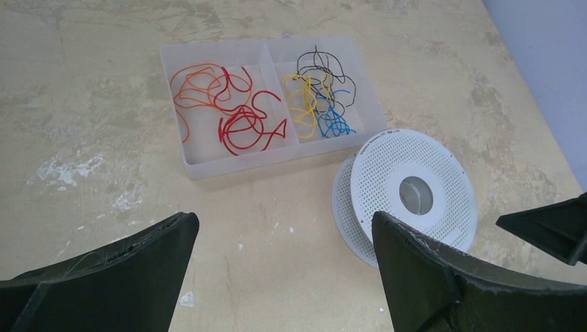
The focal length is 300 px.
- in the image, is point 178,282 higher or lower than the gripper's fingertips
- lower
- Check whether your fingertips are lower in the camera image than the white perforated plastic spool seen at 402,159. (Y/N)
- Y
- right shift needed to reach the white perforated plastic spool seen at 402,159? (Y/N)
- Y
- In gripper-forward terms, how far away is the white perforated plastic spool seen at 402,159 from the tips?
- ~0.208 meters
